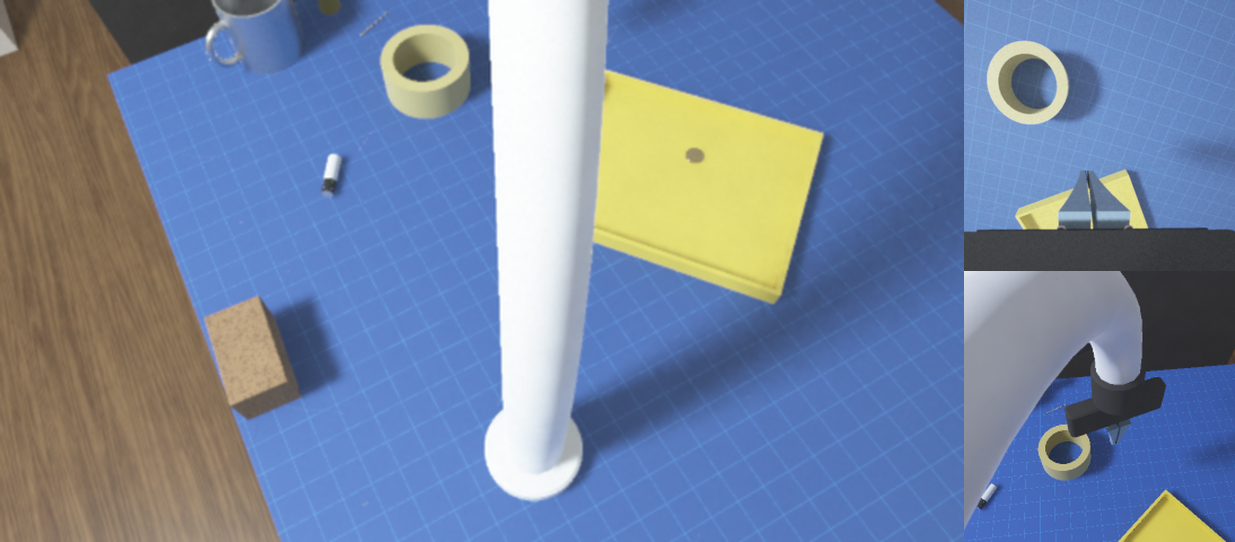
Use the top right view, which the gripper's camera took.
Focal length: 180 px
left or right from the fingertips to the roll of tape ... Left
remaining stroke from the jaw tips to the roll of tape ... 11 cm
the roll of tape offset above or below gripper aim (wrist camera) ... 8 cm up
